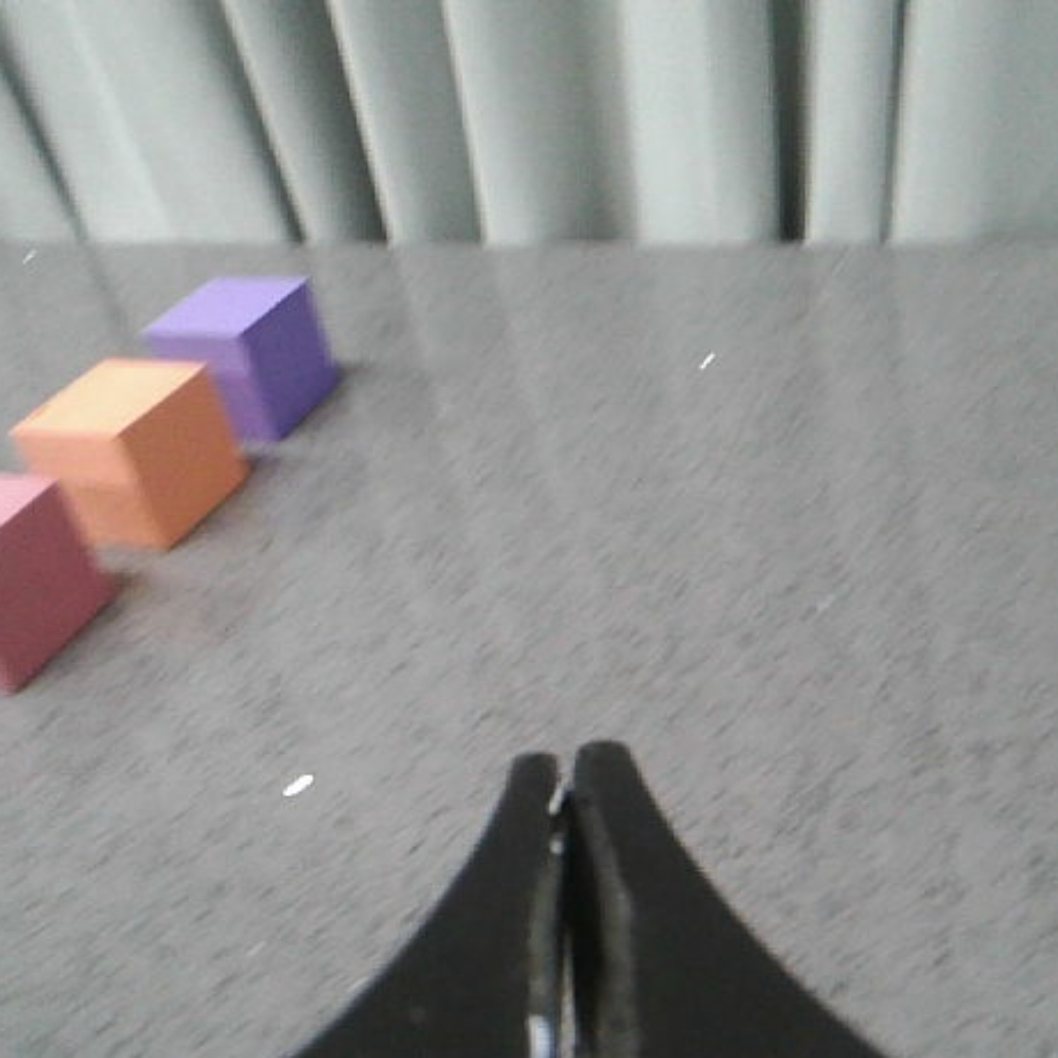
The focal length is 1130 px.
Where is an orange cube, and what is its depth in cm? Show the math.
Location: (139, 442)
Edges: (84, 375), (199, 522)
Span in pixels = sqrt((199 - 84)**2 + (522 - 375)**2) = 187 px
Real span ~ 8.5 cm
Distance from the camera = focal length * real span / span in pixels = 1130 * 8.5 / 187 = 51.4 cm
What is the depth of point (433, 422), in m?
0.556
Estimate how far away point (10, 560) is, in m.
0.429
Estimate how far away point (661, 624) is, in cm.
40.3
